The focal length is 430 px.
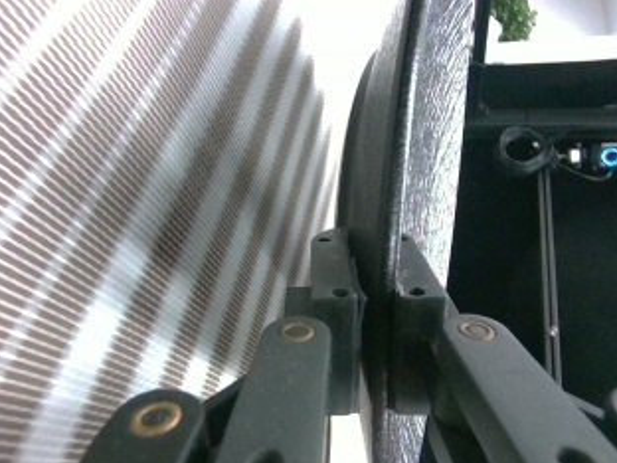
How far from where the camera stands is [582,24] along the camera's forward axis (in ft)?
7.853

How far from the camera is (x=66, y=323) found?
89mm

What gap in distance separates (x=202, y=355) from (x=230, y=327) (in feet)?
0.061

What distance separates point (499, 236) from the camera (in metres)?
1.357

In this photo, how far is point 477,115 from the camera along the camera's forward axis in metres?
1.435

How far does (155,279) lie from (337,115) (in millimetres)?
186

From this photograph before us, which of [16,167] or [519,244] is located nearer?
[16,167]

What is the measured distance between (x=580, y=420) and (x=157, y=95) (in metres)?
0.109

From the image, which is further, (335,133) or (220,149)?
(335,133)

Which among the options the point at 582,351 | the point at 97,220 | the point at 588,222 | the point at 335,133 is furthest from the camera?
the point at 588,222

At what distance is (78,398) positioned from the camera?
0.093 meters

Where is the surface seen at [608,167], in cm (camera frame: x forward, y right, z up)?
(125.0, 90.2, 19.4)

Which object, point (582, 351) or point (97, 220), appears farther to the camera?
point (582, 351)

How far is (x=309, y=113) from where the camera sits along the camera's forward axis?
222 mm

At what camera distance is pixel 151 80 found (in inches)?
4.25

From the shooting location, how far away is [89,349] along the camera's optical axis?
0.312 feet

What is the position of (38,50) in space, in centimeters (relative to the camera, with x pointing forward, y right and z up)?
(7.9, -4.9, 3.3)

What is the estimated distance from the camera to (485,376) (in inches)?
2.26

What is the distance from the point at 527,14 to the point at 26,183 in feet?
10.412

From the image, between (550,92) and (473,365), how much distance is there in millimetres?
1566

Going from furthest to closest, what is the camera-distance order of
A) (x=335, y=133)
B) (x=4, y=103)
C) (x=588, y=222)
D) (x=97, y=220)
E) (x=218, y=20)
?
(x=588, y=222) → (x=335, y=133) → (x=218, y=20) → (x=97, y=220) → (x=4, y=103)

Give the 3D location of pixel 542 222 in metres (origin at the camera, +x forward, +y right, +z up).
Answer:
(1.320, 0.739, 0.028)
